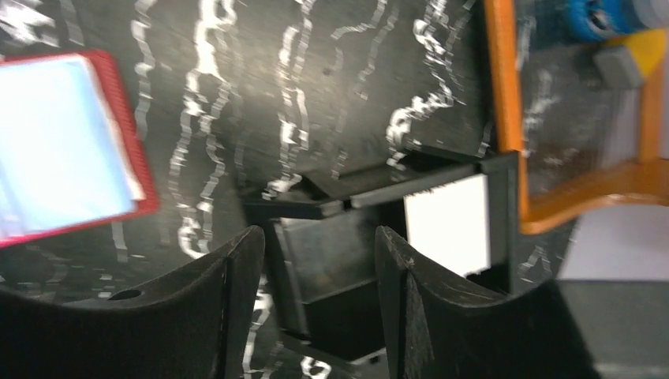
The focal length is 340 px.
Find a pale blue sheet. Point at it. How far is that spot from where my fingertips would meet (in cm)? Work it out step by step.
Where the fingertips would meet: at (317, 233), depth ≈ 14.9 cm
Pale blue sheet: at (63, 185), depth ≈ 21.4 cm
Forward = object depth - fingertip depth = 21.4 - 14.9 = 6.5 cm
Right of the fingertips ≈ -16.4 cm
Down from the fingertips ≈ -2.3 cm
Total distance = √(forward² + right² + down²) = √(6.5² + (-16.4)² + (-2.3)²) = 17.8 cm
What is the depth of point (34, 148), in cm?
20.5
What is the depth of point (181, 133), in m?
0.23
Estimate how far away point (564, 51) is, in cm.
30.3
